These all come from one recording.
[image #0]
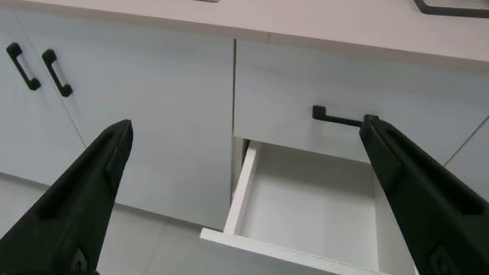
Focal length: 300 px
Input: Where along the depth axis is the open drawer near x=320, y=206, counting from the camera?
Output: 697 millimeters.
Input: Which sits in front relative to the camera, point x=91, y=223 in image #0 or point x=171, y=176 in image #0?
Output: Point x=91, y=223 in image #0, it seems.
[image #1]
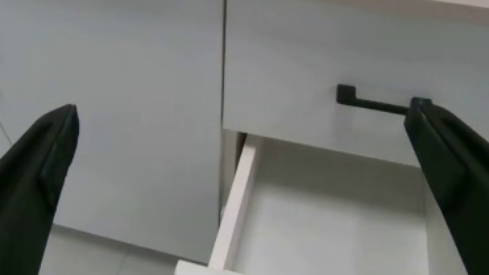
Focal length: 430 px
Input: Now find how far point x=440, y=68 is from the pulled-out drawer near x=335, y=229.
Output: Around 327 millimeters.
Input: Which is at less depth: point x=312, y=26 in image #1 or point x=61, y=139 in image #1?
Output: That's point x=61, y=139 in image #1.
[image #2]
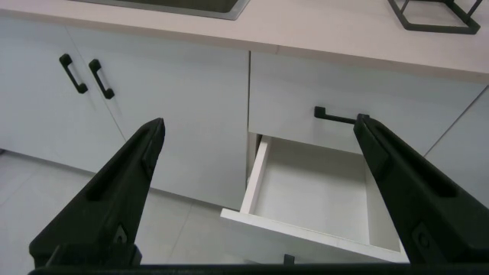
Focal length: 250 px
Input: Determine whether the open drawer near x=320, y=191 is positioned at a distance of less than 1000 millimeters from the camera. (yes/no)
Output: yes
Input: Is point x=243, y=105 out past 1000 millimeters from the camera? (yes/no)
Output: no
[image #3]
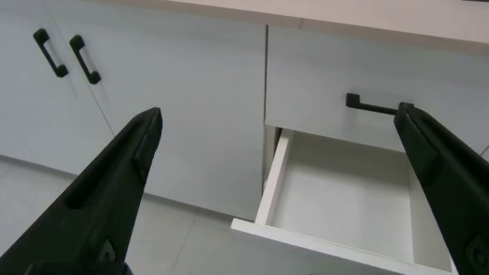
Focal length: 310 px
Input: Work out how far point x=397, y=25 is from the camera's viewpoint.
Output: Around 386 millimeters.
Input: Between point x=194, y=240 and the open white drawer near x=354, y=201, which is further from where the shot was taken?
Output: Point x=194, y=240 sits farther back.
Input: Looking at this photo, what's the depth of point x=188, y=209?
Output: Approximately 1041 millimeters.
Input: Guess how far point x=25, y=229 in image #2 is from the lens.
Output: About 988 millimeters from the camera.
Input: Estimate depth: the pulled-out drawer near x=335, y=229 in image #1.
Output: That's 700 millimeters.
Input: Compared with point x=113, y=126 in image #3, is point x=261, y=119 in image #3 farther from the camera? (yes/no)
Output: no
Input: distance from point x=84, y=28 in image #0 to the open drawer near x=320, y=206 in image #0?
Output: roughly 594 millimeters
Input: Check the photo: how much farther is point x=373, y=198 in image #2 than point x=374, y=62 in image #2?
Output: Roughly 247 millimeters farther from the camera.
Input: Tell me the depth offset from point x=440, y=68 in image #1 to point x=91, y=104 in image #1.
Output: It's 153 millimeters farther away.
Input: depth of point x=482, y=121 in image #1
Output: The depth is 505 millimeters.
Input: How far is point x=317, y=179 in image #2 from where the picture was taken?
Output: Looks like 712 millimeters.
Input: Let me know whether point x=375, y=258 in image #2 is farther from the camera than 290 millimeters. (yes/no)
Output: yes
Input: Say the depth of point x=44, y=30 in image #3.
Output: 594 millimeters.
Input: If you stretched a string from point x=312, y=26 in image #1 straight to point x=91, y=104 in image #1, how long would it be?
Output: It's about 342 millimeters.
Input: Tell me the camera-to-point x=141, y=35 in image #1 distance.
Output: 512 millimeters from the camera.
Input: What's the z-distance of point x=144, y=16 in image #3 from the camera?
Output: 495 millimeters.
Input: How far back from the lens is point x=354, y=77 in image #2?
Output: 430 millimeters.
